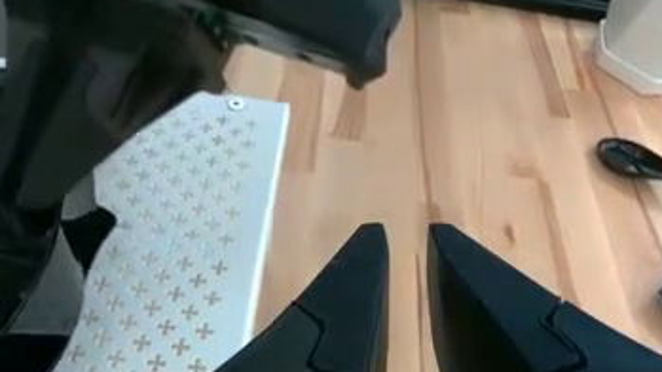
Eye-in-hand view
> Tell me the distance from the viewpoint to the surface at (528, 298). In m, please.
~0.076 m
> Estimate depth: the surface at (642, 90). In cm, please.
~69.0 cm
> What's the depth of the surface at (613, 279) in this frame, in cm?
~50.9 cm
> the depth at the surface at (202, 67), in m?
~0.212 m
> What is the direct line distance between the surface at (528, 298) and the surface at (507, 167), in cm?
~52.5 cm
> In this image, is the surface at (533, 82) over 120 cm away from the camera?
No
